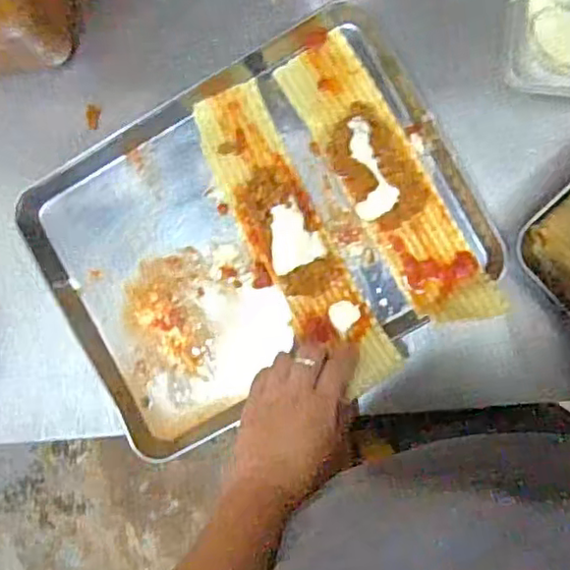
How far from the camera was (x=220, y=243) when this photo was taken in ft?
2.077

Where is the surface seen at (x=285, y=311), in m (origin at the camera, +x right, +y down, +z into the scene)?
(0.000, 0.027, 0.650)

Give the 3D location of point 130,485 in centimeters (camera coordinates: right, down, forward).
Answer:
(-34.0, 44.1, 139.9)

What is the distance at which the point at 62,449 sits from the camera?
144.6 centimetres

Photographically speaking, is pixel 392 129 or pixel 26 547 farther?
pixel 26 547

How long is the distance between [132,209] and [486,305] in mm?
364

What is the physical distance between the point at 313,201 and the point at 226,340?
0.165 metres

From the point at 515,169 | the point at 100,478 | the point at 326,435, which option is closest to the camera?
the point at 326,435

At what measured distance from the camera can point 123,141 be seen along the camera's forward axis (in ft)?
2.127

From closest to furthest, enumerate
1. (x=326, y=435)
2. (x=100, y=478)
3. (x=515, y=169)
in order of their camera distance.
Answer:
(x=326, y=435) → (x=515, y=169) → (x=100, y=478)

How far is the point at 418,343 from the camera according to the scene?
61.5 centimetres

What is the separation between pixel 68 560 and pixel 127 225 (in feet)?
3.620

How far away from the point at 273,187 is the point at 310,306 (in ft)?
0.392

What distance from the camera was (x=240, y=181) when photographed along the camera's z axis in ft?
2.034

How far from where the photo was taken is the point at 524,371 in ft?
1.941

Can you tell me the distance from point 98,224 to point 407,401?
358 mm

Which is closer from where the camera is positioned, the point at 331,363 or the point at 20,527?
the point at 331,363

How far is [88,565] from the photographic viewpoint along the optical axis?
4.730ft

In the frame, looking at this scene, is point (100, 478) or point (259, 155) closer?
point (259, 155)

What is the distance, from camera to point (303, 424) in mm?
527

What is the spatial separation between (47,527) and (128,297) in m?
1.039

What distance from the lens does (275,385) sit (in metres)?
0.545

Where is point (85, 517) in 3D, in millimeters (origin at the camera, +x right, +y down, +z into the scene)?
(-451, 527, 1446)
